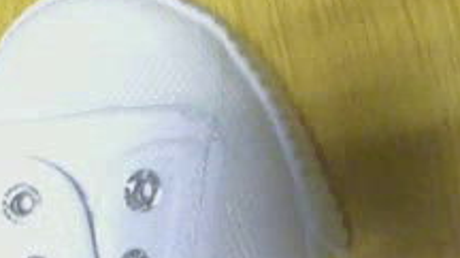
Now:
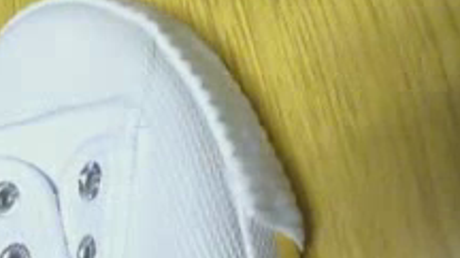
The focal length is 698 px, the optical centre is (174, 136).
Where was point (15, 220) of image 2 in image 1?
[36, 227]
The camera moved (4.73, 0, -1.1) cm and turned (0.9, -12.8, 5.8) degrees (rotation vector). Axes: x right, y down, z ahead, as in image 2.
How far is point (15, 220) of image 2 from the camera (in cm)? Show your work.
Match in image 1: (36, 227)
Lens distortion: too large to triangulate
Depth ≈ 17.2 cm
